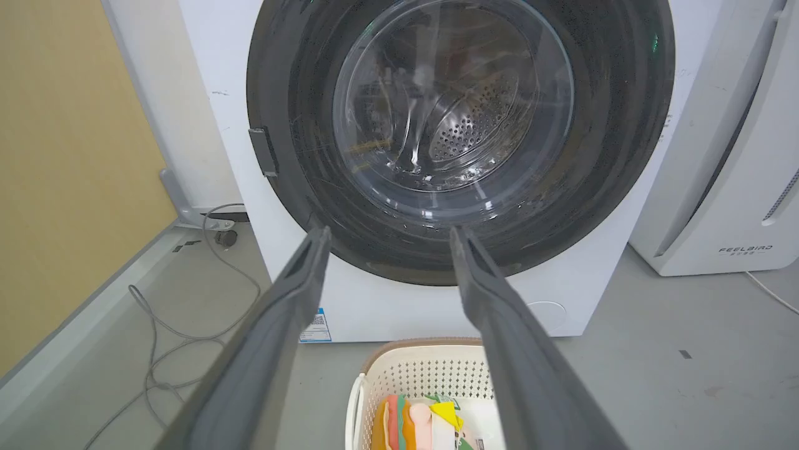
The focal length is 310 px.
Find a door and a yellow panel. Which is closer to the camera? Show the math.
Door: pixel (612, 125), depth: about 35.4 cm
Yellow panel: pixel (68, 156), depth: about 66.7 cm
Comparison: 35.4 < 66.7
Closer: door
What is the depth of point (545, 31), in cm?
34.2
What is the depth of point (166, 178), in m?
0.959
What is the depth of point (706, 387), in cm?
54.4
